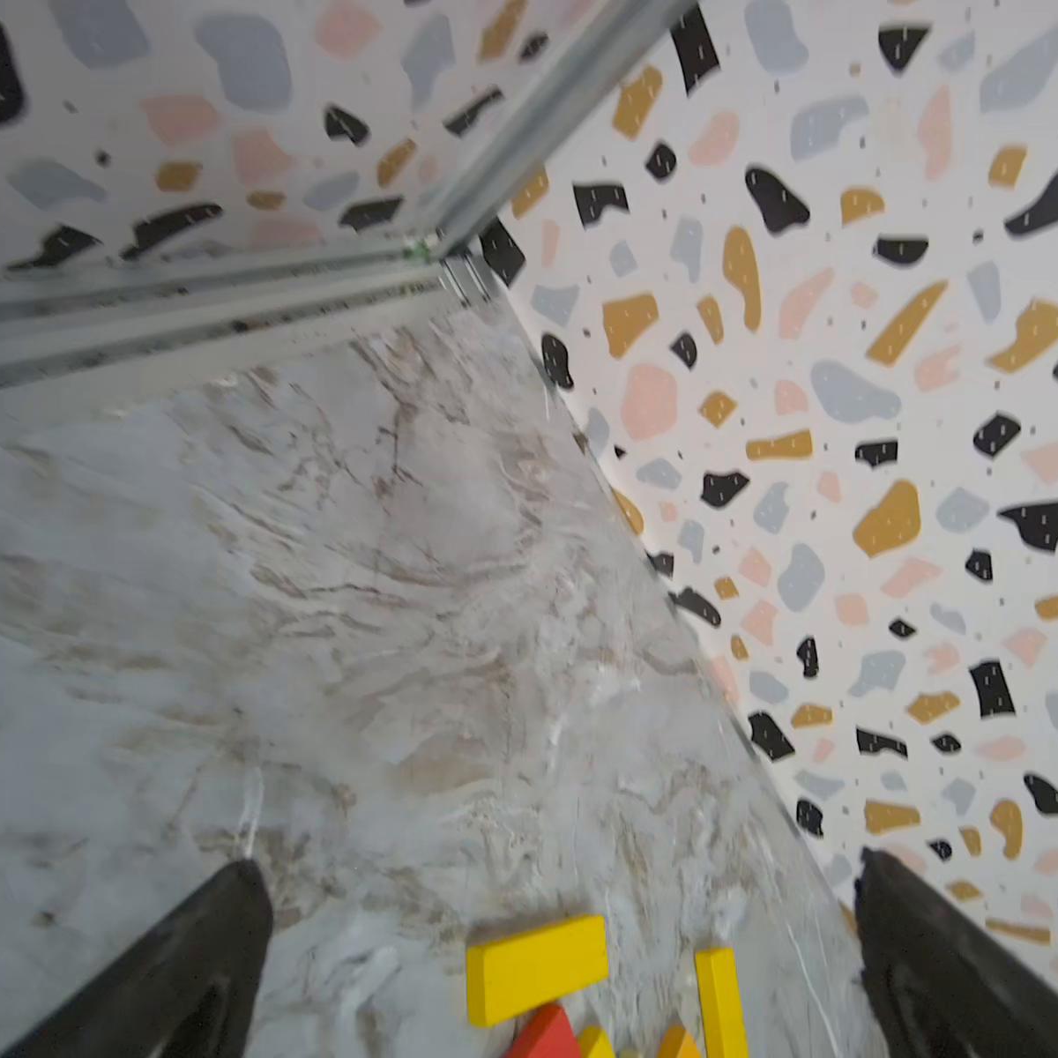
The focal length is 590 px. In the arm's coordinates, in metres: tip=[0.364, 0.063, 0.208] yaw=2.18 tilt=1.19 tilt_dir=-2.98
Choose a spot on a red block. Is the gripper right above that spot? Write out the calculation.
Red block: pixel (548, 1019)
Going straight down, the gripper lands at: (159, 904)
Offset right in the image ≈ 0.188 m
Offset up in the image ≈ -0.046 m
Image right, in the arm's axes = (cos(yaw), sin(yaw)) = (cos(2.18), sin(2.18)) = (-0.572, 0.820)
Image up, in the arm's axes = (-sin(yaw), cos(yaw)) = (-0.820, -0.572)
Move = offset right · image right + offset up · image up = 0.188 · (-0.572, 0.820) + (-0.046) · (-0.820, -0.572) = (-0.070, 0.180) m
New position = tip + move = (0.364, 0.063) + (-0.070, 0.180) = (0.294, 0.243) m
Length of the move = √((-0.070)² + 0.180²) = 0.193 m
Lined up (within 0.02 m)? 0.193 ≥ 0.02, so no
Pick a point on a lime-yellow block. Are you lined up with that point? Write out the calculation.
Lime-yellow block: pixel (543, 964)
Going straight down, the gripper lands at: (159, 904)
Offset right in the image ≈ 0.180 m
Offset up in the image ≈ -0.023 m
Image right, in the arm's axes = (cos(yaw), sin(yaw)) = (cos(2.18), sin(2.18)) = (-0.572, 0.820)
Image up, in the arm's axes = (-sin(yaw), cos(yaw)) = (-0.820, -0.572)
Move = offset right · image right + offset up · image up = 0.180 · (-0.572, 0.820) + (-0.023) · (-0.820, -0.572) = (-0.084, 0.161) m
New position = tip + move = (0.364, 0.063) + (-0.084, 0.161) = (0.280, 0.224) m
Length of the move = √((-0.084)² + 0.161²) = 0.182 m
Lined up (within 0.02 m)? 0.182 ≥ 0.02, so no
